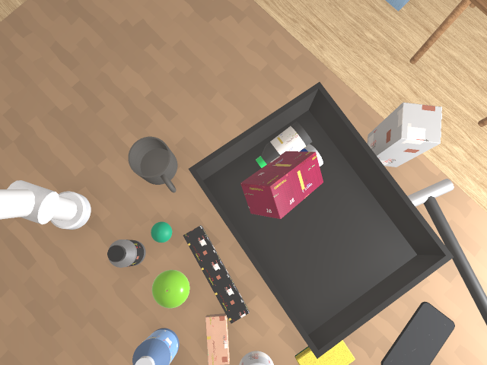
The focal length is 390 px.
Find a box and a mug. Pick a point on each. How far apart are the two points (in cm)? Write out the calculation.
Box: at (216, 274), depth ≈ 77.1 cm
Mug: at (153, 161), depth ≈ 84.1 cm
Offset across the image ≈ 26.6 cm
Depth offset = 84.1 − 77.1 = 7.0 cm
Total distance = √(offset across the image² + depth offset²) = √(26.6² + 7.0²) = 27.5 cm
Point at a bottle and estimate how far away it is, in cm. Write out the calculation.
Position in the image: (284, 144)
Edges: (259, 165), (304, 131)
Apparent size = √((304 − 259)² + (165 − 131)²) = 56 px
Actual size ≈ 11.0 cm
Distance from the camera = focal length × actual size / apparent size = 390 × 11.0 / 56 = 76.6 cm
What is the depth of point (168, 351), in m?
0.684
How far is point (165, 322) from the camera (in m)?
0.790
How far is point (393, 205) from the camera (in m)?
0.767
